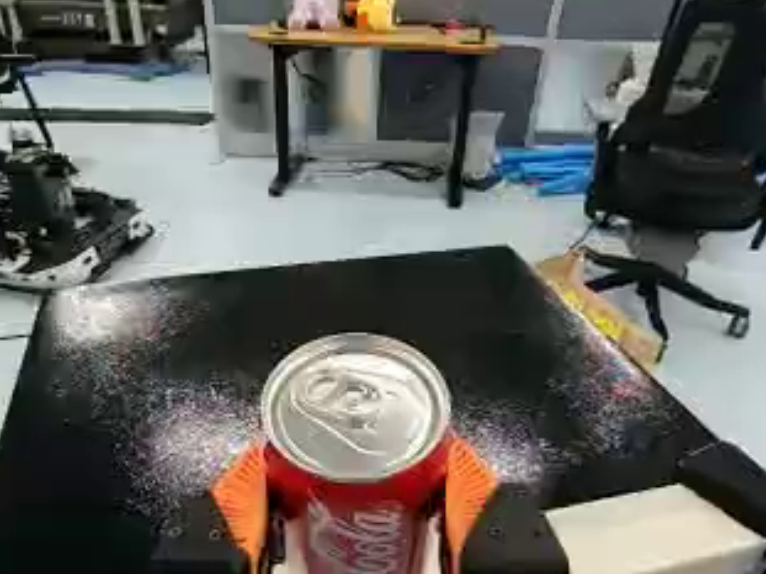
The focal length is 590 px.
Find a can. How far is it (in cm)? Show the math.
Location: (358, 412)
Opposite edges: (269, 480), (442, 480)
Apparent size = 442 - 269 = 173 px
True size ≈ 4.8 cm
Depth = focal length · true size / apparent size = 590 · 4.8 / 173 = 16.4 cm
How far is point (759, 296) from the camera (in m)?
2.229
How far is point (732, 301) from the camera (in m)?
2.188
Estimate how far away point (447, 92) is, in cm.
295.6
